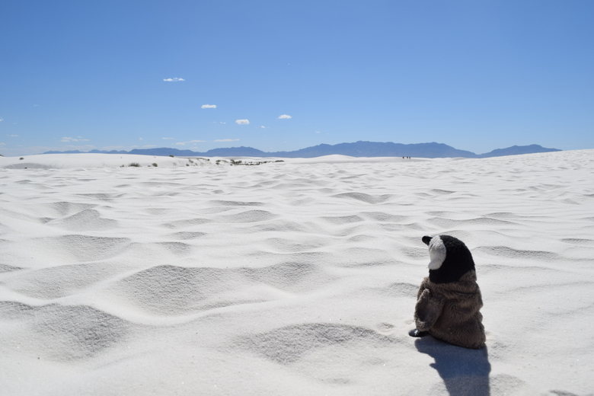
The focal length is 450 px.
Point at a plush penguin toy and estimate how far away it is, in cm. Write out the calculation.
Position in the image: (449, 295)
Endpoints: (444, 235), (454, 344)
Apparent span = sqrt((454 - 444)**2 + (344 - 235)**2) = 109 px
True span ~ 18.5 cm
Depth = focal length * true span / apparent span = 450 * 18.5 / 109 = 76.4 cm
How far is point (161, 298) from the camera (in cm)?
91.7
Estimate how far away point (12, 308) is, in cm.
86.1
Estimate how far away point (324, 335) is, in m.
0.788
